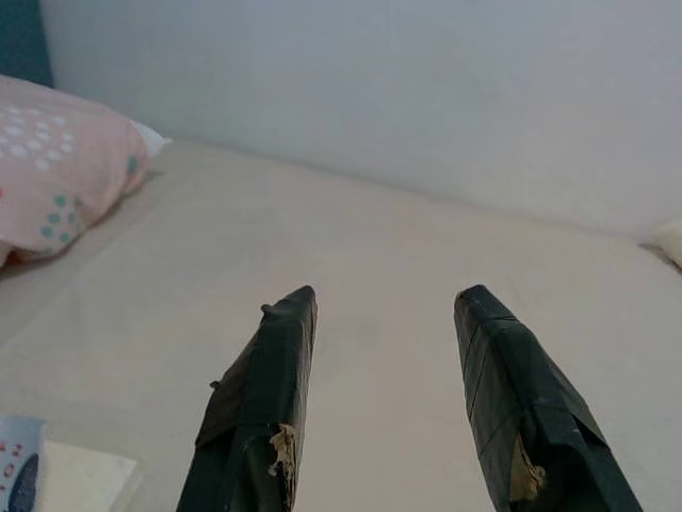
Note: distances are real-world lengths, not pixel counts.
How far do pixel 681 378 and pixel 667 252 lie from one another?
1.335 feet

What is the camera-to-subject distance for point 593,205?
0.83 m

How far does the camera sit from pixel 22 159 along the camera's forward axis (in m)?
0.46

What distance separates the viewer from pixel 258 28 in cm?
79.8

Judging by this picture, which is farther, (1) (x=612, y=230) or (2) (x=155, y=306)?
(1) (x=612, y=230)

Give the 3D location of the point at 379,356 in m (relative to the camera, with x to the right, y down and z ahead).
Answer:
(0.038, 0.105, 0.425)

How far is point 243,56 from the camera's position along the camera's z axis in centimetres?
81.8

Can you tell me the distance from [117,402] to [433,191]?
683mm

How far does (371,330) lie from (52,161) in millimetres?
401

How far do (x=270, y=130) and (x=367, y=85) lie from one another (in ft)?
0.69

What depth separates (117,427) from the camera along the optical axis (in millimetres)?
313

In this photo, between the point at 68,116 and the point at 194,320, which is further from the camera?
the point at 68,116

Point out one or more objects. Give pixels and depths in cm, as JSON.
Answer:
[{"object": "white wall", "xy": [374, 85], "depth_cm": 80.8}]

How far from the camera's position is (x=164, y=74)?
850mm

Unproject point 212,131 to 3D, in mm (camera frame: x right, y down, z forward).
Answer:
(-263, -242, 883)

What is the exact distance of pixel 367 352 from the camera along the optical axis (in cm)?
42.7

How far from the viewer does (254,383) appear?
0.07 m

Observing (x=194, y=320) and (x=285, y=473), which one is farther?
(x=194, y=320)
